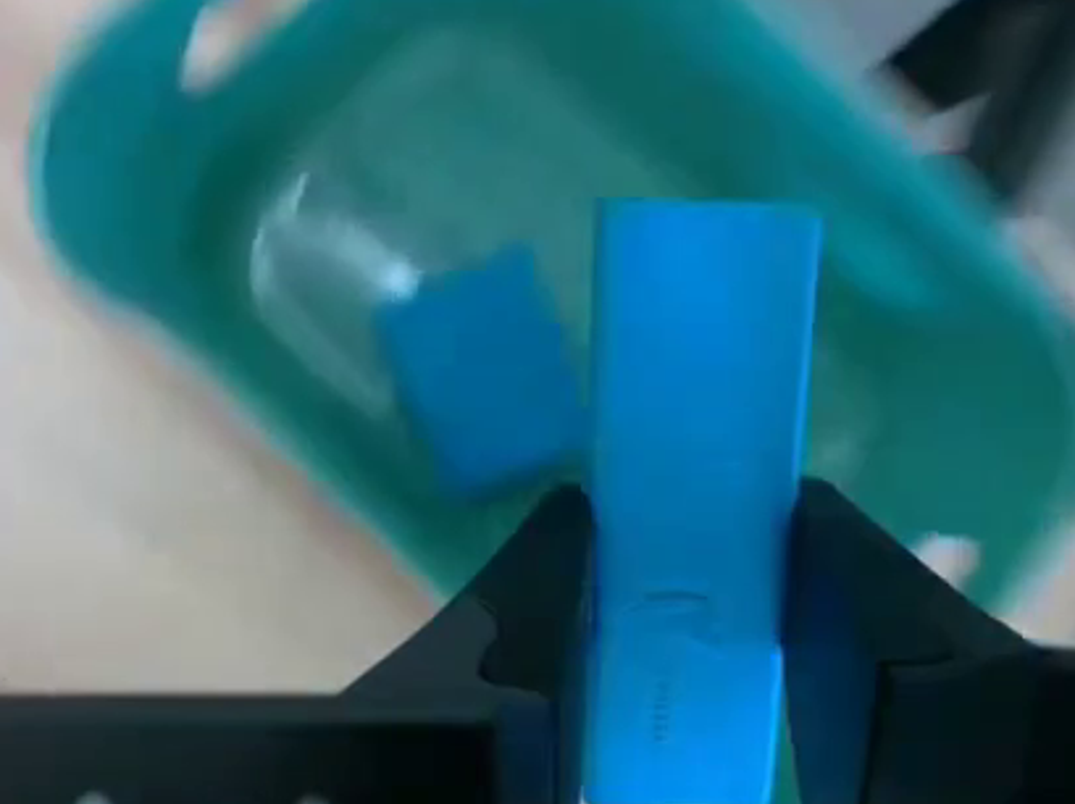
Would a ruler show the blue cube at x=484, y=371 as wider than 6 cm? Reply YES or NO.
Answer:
NO
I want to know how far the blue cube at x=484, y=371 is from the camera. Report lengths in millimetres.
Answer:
158
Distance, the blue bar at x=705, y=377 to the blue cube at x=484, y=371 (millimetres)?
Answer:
72
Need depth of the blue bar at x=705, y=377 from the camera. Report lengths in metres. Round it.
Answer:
0.09
